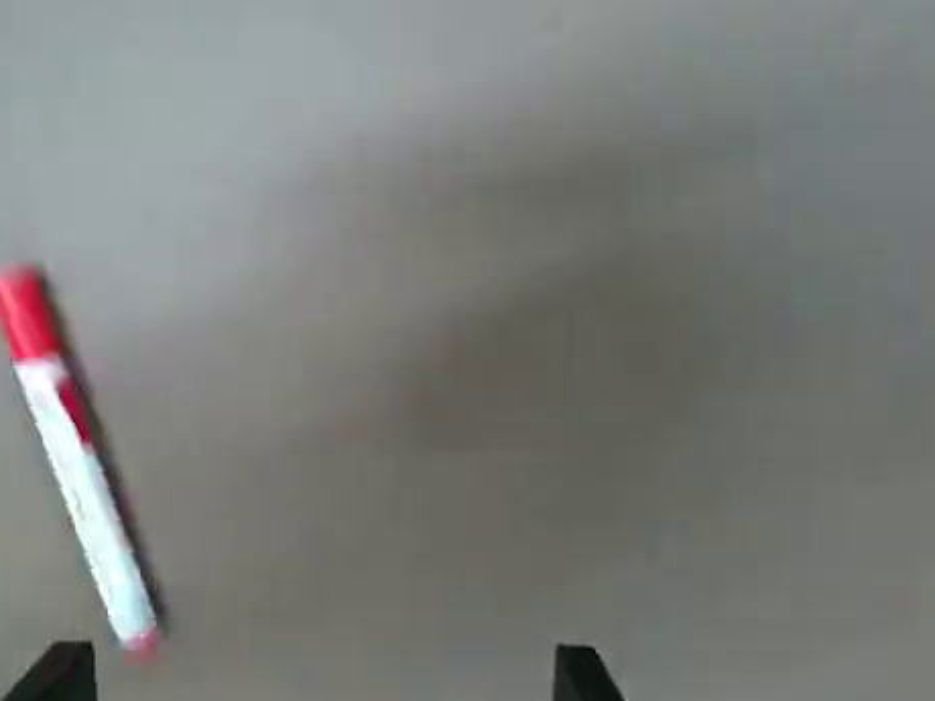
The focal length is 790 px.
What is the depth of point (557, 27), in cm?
23.2
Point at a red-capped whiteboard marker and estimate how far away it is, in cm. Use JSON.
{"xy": [17, 289], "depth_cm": 24.9}
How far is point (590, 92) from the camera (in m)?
0.237
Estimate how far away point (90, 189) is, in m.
0.247
